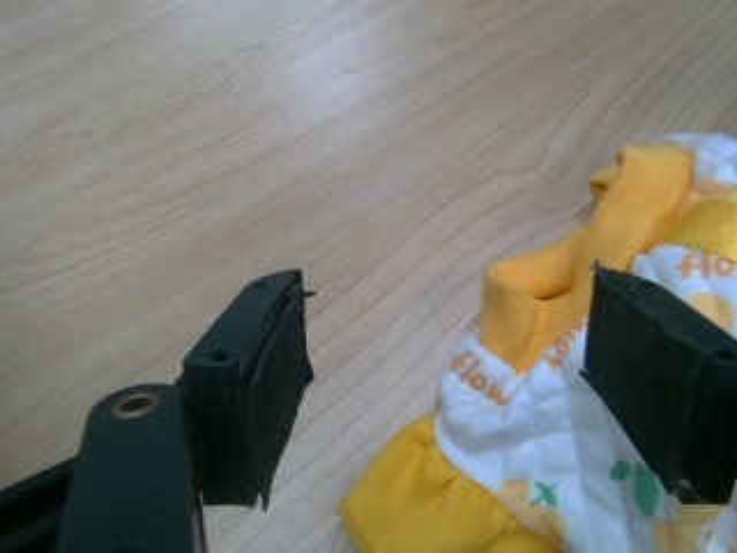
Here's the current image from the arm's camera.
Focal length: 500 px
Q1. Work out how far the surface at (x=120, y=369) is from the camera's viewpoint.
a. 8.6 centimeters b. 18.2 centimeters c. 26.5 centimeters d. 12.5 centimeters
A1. b.

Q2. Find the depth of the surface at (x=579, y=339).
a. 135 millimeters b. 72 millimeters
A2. a.

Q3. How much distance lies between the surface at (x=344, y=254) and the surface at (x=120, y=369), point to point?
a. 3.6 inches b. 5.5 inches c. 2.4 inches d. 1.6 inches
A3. a.

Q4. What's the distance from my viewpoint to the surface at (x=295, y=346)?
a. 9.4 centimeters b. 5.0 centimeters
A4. a.

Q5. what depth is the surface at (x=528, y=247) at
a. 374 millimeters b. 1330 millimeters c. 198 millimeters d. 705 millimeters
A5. c.

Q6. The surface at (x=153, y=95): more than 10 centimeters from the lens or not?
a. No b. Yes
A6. b.

